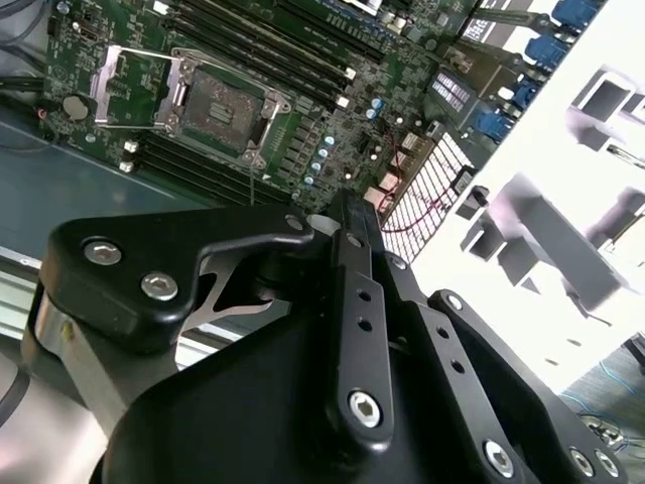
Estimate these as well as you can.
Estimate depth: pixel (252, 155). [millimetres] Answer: 350mm
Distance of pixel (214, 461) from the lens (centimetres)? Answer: 5.3cm
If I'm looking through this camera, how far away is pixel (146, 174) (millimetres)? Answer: 368mm
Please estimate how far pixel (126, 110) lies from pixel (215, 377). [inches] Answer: 13.4in
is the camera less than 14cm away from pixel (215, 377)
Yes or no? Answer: yes
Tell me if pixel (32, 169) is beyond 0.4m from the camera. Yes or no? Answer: no
